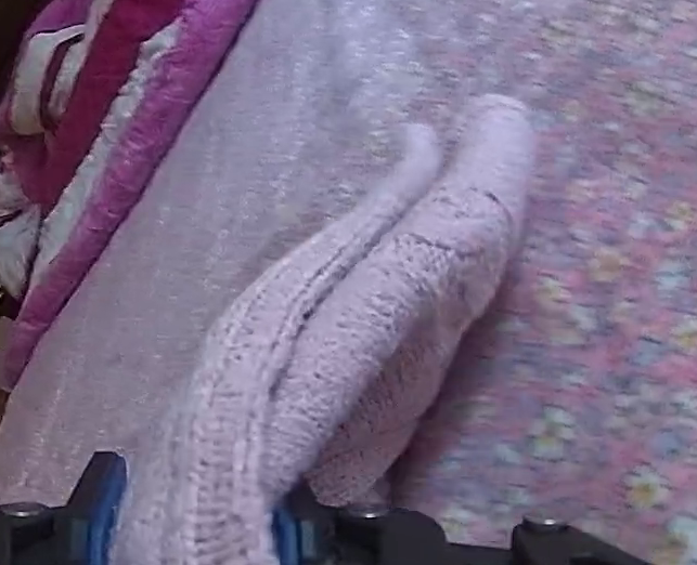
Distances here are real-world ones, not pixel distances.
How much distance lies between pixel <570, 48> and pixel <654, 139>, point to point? ~6.7 cm
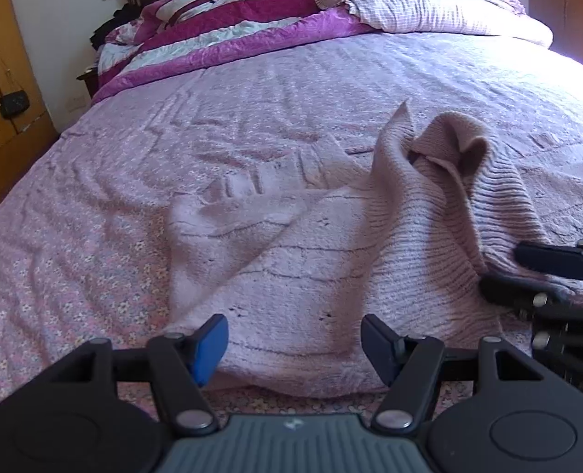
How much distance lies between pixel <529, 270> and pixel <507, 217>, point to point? ~4.1 cm
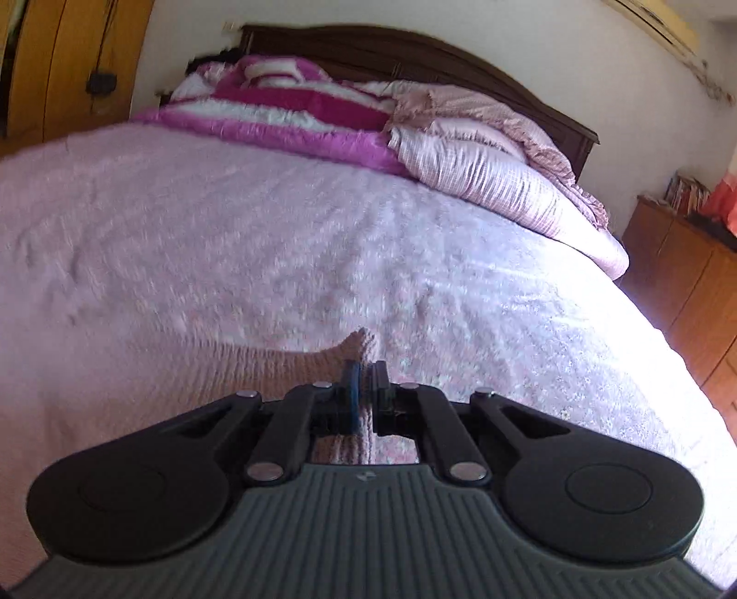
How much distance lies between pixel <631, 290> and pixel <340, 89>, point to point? ~182.7 cm
